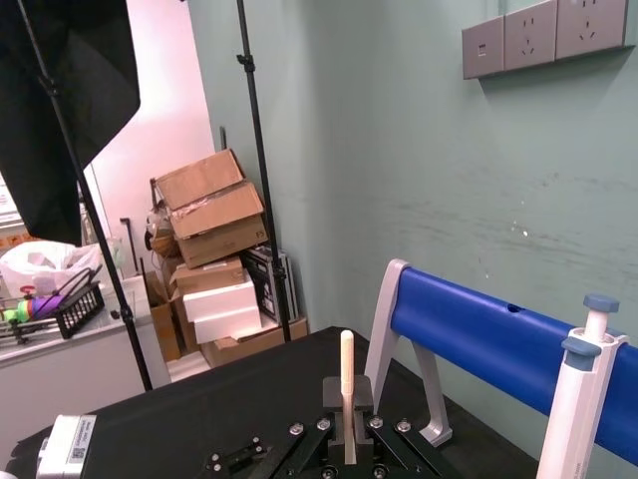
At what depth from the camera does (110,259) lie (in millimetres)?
1012

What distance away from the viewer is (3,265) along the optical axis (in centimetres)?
119.6

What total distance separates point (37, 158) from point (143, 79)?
1.62 metres

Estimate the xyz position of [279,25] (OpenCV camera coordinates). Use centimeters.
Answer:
(-15.5, -79.0, 139.9)

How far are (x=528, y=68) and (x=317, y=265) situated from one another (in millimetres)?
1077

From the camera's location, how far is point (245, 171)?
214.4 cm

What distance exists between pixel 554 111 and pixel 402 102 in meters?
0.38

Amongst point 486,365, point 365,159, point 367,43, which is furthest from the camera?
point 365,159

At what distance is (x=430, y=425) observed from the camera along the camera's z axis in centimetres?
53.9

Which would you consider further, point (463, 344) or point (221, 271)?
point (221, 271)

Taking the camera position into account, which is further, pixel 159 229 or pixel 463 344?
pixel 159 229

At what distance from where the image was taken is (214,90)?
2.30 meters

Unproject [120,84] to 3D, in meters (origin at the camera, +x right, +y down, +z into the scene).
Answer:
(-0.547, -0.436, 1.051)

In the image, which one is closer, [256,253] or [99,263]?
[99,263]

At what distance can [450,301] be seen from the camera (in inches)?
14.33

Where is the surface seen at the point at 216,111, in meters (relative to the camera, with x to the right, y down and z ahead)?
(-0.638, -0.809, 2.353)

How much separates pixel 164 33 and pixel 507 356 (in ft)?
8.78

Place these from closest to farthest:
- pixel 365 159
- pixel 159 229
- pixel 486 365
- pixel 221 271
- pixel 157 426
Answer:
pixel 486 365 < pixel 157 426 < pixel 365 159 < pixel 221 271 < pixel 159 229

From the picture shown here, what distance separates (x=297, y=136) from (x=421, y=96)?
0.66 meters

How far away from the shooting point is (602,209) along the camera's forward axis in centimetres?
60.8

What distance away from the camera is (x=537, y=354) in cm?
29.4

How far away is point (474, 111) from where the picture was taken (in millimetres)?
775

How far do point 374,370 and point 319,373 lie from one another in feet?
0.95
